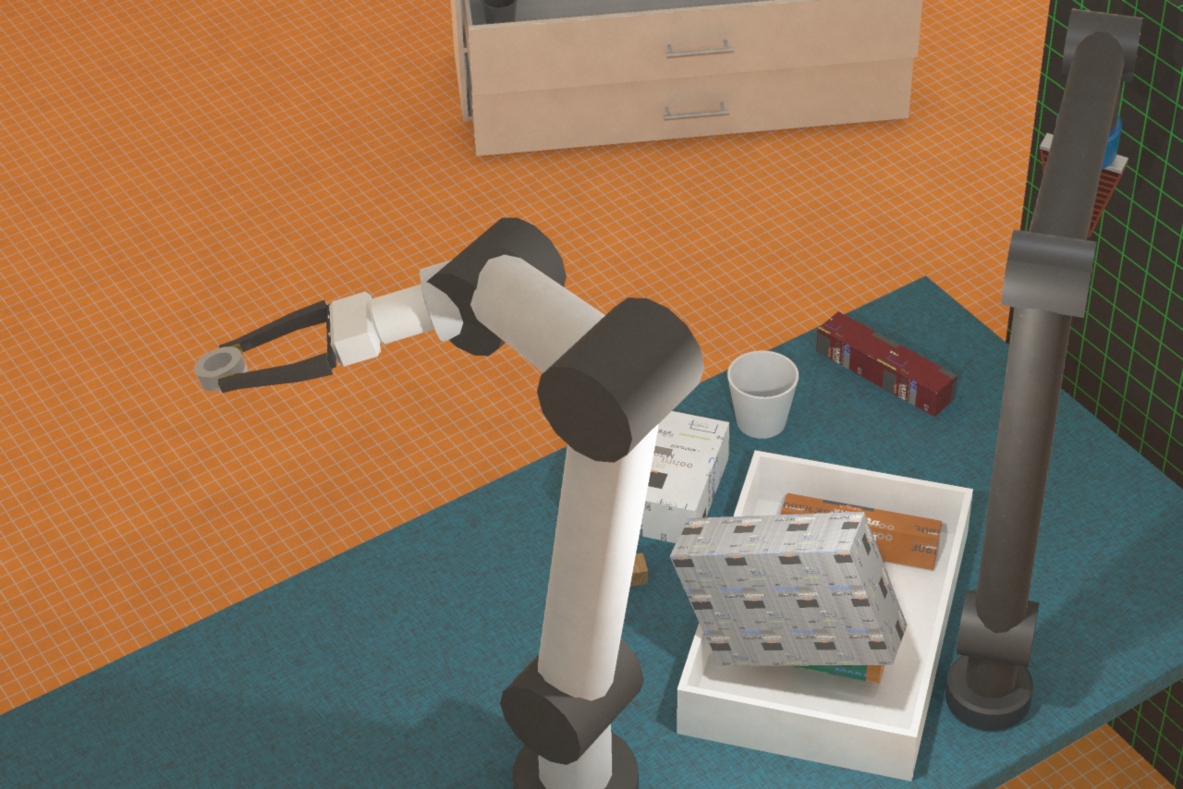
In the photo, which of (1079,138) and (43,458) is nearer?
(1079,138)

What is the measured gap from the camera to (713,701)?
102.64 inches

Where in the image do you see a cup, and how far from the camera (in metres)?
[762,392], 3.027 metres

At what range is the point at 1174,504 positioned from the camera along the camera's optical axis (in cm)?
290.0

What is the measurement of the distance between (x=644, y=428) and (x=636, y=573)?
2.397 ft

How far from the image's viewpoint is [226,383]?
2.512 m

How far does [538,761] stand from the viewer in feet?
8.503

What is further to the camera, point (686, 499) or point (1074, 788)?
point (1074, 788)

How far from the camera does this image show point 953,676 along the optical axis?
104.99 inches

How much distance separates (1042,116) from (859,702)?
0.898 metres

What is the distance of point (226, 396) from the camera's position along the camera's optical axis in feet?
13.720

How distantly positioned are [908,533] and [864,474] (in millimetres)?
92

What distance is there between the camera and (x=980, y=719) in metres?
2.641

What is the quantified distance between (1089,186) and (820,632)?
55.8cm

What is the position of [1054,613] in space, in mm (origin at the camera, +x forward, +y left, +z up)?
(2777, -532, -252)

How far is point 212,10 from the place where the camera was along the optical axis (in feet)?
16.558

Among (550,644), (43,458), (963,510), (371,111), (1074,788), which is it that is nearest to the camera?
(550,644)

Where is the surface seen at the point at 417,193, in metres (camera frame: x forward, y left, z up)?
(4.585, 0.330, 0.381)
